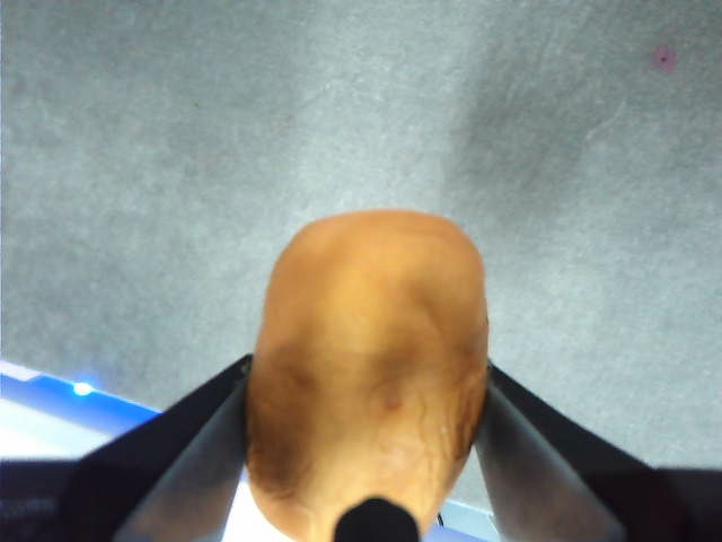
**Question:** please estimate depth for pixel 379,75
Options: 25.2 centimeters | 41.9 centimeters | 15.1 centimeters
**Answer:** 25.2 centimeters

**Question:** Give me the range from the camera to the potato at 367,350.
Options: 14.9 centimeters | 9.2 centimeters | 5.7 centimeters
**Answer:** 9.2 centimeters

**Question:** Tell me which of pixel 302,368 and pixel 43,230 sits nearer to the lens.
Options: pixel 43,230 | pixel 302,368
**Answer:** pixel 302,368

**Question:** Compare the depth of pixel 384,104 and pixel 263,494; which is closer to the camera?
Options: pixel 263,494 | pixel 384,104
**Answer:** pixel 263,494

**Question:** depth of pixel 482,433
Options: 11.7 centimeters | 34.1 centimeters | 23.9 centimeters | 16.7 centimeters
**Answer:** 11.7 centimeters

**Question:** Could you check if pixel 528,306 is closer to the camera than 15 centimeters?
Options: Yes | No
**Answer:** No

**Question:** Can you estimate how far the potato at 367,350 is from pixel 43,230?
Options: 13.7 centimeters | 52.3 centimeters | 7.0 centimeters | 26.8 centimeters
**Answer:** 26.8 centimeters

